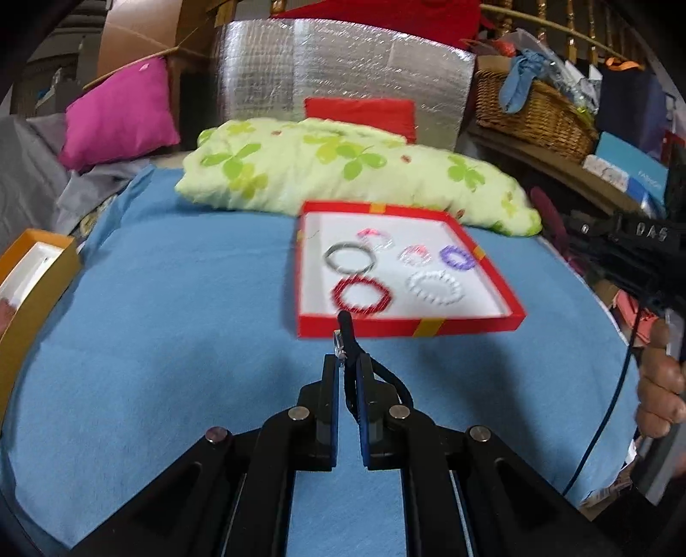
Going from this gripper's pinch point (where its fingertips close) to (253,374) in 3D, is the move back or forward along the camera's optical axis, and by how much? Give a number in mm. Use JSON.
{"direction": "forward", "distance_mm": 76}

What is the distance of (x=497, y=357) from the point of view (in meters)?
0.245

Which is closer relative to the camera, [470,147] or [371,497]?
[371,497]

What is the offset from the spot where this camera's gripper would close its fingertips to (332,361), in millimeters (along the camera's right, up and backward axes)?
(-4, 5, 16)

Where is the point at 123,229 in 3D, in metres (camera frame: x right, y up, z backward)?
(-0.426, 0.126, -0.368)

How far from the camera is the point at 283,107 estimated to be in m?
0.802

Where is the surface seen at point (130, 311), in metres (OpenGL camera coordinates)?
(-0.247, -0.020, -0.233)

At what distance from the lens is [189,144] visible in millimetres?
747

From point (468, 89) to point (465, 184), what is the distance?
712mm

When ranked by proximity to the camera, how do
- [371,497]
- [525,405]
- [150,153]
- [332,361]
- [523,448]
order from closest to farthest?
[332,361] < [371,497] < [523,448] < [525,405] < [150,153]

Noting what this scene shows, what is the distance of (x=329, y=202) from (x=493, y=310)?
30.4 cm

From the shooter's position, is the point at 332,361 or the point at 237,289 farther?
the point at 237,289

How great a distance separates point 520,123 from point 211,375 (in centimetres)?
93.6

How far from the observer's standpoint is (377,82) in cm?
74.7

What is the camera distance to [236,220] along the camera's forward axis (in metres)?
0.406

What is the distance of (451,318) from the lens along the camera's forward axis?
0.242 meters

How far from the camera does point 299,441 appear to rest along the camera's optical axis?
72 millimetres

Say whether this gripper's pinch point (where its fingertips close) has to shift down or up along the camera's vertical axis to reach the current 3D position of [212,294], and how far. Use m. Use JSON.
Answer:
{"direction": "up", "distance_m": 0.035}

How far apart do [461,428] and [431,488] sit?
0.569 ft

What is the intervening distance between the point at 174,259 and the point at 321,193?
255 millimetres

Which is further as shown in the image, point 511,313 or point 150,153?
point 150,153

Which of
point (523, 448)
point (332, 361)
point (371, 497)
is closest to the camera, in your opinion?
point (332, 361)

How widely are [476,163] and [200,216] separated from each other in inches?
23.00

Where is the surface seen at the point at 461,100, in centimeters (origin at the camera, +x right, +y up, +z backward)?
(47.4, 77.0, -75.7)

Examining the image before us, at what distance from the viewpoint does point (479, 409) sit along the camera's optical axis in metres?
0.199

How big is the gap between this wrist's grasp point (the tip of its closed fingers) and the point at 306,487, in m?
0.104

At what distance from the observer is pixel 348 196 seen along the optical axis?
0.428 metres
